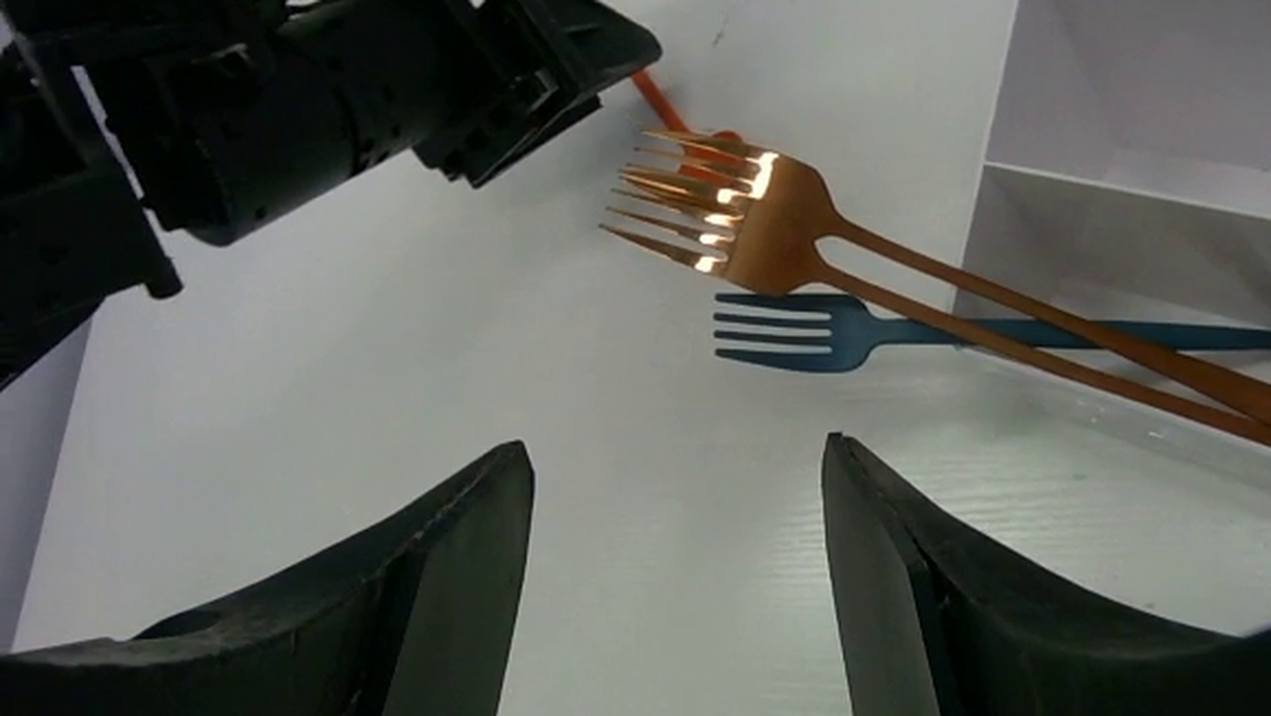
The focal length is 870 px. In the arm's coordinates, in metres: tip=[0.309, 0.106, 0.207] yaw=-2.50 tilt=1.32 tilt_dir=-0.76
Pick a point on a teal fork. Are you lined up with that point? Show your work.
Teal fork: pixel (802, 337)
Going straight down, the gripper lands at: (999, 573)
Error right in the image ≈ -0.020 m
Error up in the image ≈ 0.059 m
Image right, in the arm's axes = (cos(yaw), sin(yaw)) = (cos(-2.50), sin(-2.50)) = (-0.801, -0.598)
Image up, in the arm's axes = (-sin(yaw), cos(yaw)) = (0.598, -0.801)
Move = error right × image right + error up × image up = -0.020 × (-0.801, -0.598) + 0.059 × (0.598, -0.801) = (0.051, -0.035) m
Goal = tip + move = (0.309, 0.106) + (0.051, -0.035) = (0.360, 0.071) m
Length of the move = √(0.051² + (-0.035)²) = 0.062 m
Lined up (within 0.02 m)? 0.062 ≥ 0.02, so no
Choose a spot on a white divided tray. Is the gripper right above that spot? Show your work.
White divided tray: pixel (1197, 42)
Going straight down, the gripper lands at: (999, 573)
Error right in the image ≈ 0.093 m
Error up in the image ≈ 0.113 m
Image right, in the arm's axes = (cos(yaw), sin(yaw)) = (cos(-2.50), sin(-2.50)) = (-0.801, -0.598)
Image up, in the arm's axes = (-sin(yaw), cos(yaw)) = (0.598, -0.801)
Move = error right × image right + error up × image up = 0.093 × (-0.801, -0.598) + 0.113 × (0.598, -0.801) = (-0.007, -0.146) m
Goal = tip + move = (0.309, 0.106) + (-0.007, -0.146) = (0.302, -0.040) m
Length of the move = √((-0.007)² + (-0.146)²) = 0.146 m
Lined up (within 0.02 m)? 0.146 ≥ 0.02, so no
